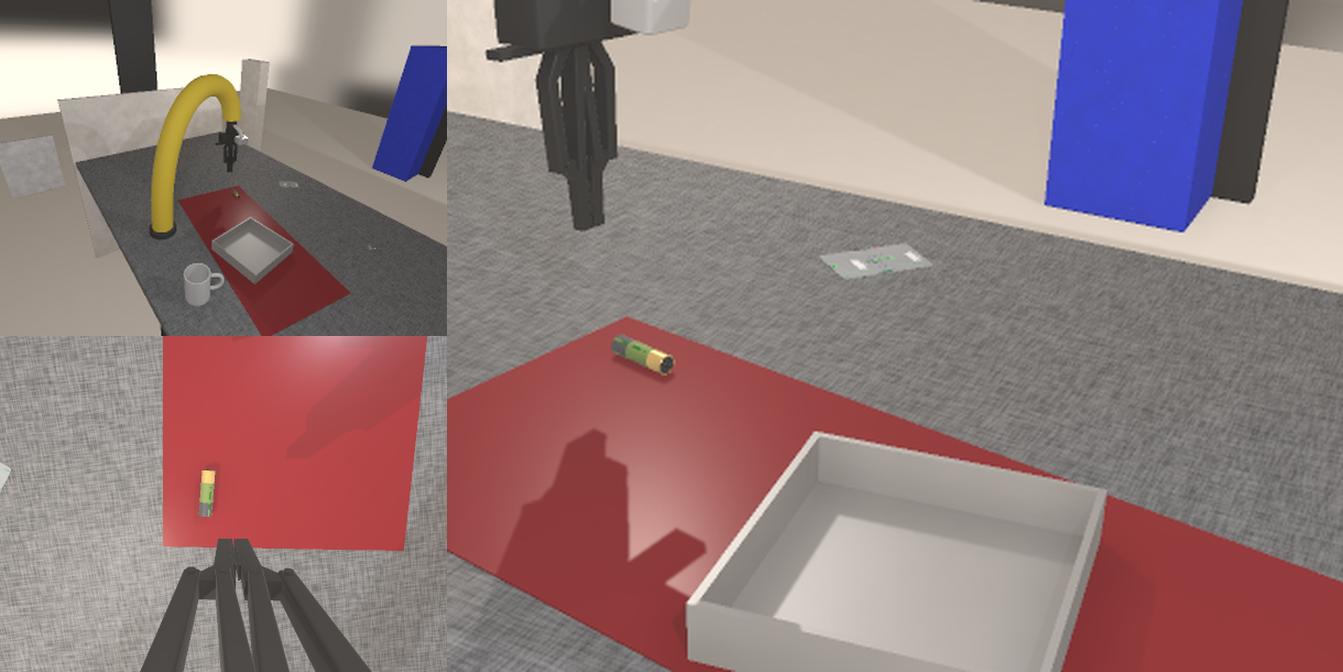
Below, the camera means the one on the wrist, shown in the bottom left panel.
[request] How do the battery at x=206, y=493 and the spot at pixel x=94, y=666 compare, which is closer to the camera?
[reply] battery at x=206, y=493
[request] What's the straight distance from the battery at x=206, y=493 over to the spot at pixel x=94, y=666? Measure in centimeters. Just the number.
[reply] 25.7
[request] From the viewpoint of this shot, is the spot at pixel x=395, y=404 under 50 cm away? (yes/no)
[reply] yes
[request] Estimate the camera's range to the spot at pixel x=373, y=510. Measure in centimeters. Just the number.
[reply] 25.8
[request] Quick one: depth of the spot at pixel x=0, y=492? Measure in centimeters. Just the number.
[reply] 23.5
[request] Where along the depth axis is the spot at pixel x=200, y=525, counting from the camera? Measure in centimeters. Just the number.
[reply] 25.1
